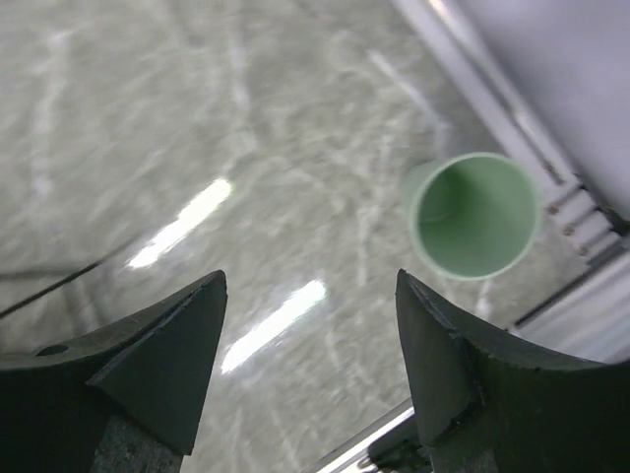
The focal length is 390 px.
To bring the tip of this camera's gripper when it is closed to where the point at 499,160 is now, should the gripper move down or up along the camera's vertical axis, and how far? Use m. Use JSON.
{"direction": "up", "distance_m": 0.066}

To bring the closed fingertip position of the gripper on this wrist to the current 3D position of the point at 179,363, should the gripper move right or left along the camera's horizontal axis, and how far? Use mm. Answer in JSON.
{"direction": "left", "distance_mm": 33}

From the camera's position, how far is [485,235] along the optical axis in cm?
30.7

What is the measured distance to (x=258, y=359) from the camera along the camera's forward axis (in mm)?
431

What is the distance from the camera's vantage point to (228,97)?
1.196ft

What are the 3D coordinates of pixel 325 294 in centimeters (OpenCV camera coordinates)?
(0.3, 6.3, 41.1)

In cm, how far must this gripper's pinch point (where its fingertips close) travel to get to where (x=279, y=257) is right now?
25.6

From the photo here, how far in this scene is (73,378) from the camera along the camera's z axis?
6.1 cm

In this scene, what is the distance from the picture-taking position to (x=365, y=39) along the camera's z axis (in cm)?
35.1

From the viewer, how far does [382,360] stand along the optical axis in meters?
0.43

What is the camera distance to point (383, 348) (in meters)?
0.42

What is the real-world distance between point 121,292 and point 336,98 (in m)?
0.30

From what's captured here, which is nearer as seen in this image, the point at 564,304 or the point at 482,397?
the point at 482,397

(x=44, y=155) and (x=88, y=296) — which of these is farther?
(x=88, y=296)

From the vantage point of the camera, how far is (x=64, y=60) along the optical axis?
1.178 feet

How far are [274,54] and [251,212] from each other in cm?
15.0

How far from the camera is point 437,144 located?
14.65 inches

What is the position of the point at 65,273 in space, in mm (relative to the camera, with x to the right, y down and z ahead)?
(-275, 41, 410)

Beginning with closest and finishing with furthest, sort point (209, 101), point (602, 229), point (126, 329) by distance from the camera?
point (126, 329) < point (209, 101) < point (602, 229)

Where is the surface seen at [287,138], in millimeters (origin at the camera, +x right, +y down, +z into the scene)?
(-33, -93, 373)

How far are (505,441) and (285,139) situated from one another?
34.2 cm

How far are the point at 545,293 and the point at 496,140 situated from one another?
172 millimetres

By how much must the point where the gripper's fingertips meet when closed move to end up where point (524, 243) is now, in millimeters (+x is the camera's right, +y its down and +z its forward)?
(144, -12, 114)

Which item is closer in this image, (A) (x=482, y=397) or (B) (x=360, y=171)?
(A) (x=482, y=397)

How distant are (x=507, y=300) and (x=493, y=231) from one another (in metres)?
0.15

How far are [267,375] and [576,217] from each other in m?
0.37

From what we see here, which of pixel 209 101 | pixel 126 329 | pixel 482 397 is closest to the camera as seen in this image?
pixel 482 397
